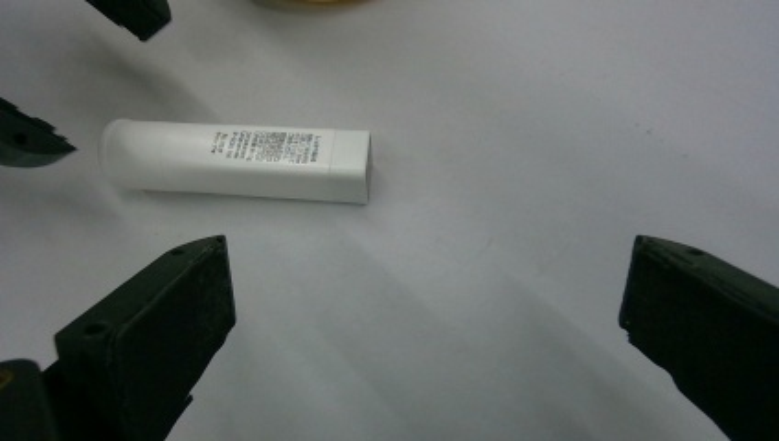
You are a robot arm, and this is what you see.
> Would the white tube located at (169,157) go between two walls 1 cm apart?
No.
> How long would the white tube located at (169,157) be if I held it up to a ruler?
9.1 cm.
> what is distance of the white tube located at (169,157) to the camera
13.1 cm.
